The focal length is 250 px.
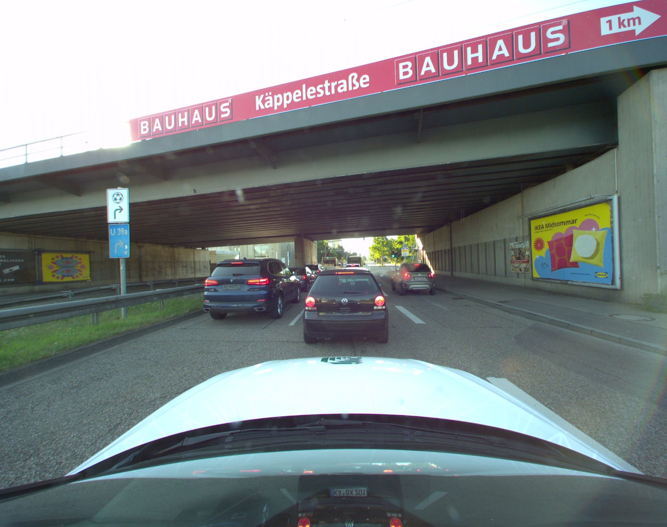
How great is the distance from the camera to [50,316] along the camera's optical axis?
14.5 feet

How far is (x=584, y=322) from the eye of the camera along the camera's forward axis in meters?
5.67

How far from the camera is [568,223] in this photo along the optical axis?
9028mm

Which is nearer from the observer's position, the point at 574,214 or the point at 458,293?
the point at 574,214

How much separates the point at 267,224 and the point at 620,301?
2049cm

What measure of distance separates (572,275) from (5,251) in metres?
35.0

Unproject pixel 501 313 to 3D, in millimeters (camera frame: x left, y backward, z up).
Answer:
(-4941, -7529, -1519)

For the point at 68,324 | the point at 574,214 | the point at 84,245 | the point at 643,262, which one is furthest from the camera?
the point at 84,245

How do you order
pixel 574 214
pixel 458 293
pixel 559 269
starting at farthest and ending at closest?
pixel 458 293 → pixel 559 269 → pixel 574 214

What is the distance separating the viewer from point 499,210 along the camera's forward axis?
45.3 feet

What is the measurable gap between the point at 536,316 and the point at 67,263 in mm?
34081

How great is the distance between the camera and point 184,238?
29.4 m

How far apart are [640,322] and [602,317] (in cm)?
59

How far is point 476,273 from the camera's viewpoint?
1695cm

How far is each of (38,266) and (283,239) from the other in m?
22.7

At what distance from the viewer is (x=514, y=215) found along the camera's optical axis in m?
12.4

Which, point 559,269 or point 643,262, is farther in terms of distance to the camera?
point 559,269

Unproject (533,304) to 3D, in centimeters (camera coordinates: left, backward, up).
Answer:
(-603, -770, -129)

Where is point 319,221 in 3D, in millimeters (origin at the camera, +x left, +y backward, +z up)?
(1622, -21265, 3370)

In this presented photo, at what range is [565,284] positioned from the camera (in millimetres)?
9389

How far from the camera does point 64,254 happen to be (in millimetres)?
22536

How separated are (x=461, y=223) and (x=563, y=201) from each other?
9.87 metres

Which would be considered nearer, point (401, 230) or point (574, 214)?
point (574, 214)
